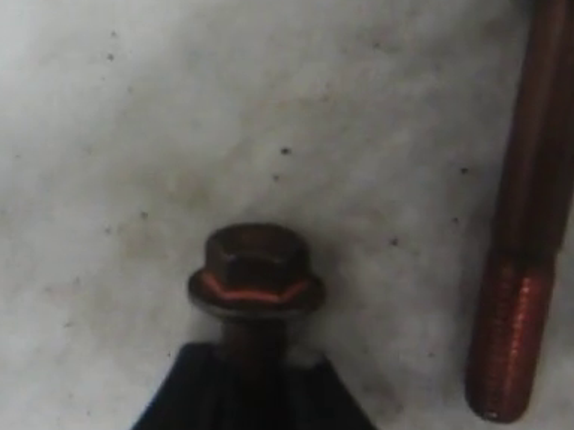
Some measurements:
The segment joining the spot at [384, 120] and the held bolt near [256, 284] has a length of 2.9 centimetres.
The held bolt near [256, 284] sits 10.2 centimetres from the camera.
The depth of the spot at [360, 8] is 10.0 centimetres.
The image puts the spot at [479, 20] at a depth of 10.0 centimetres.
